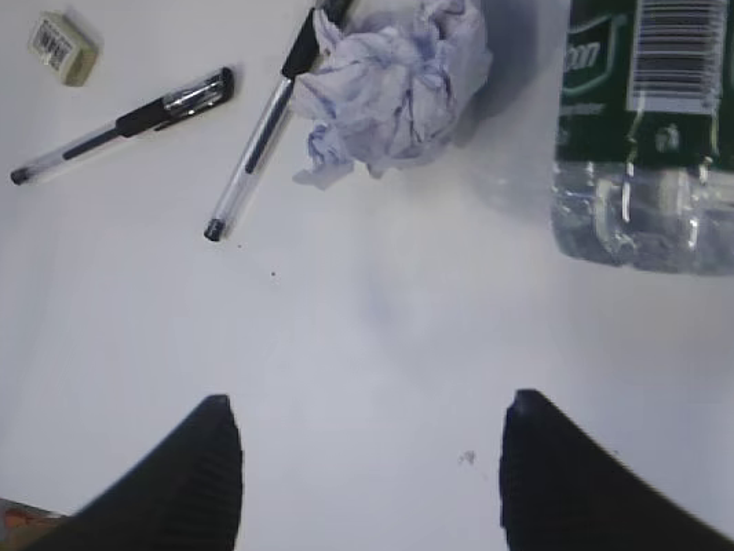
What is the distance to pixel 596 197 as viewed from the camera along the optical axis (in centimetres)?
18.9

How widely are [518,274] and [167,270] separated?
17.5 cm

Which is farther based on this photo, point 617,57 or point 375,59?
point 375,59

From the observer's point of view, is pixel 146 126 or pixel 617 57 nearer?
pixel 617 57

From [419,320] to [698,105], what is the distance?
13.7cm

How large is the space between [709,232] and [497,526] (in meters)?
0.150

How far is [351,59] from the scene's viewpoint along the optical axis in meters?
0.227

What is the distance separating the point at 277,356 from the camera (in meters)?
0.312

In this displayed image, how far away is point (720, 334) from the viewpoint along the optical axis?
228 mm

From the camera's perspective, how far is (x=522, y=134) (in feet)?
0.820

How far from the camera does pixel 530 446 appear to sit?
0.099 metres

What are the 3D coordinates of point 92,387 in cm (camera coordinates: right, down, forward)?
(-14.8, 6.1, 36.9)

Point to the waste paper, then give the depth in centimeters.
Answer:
(397, 83), 21.6 centimeters

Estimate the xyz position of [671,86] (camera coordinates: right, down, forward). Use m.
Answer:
(0.078, -0.049, 0.174)

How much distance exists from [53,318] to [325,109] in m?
0.233

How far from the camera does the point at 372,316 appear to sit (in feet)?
0.941

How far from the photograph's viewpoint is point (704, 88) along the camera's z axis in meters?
0.172

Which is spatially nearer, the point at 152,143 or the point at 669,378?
the point at 669,378
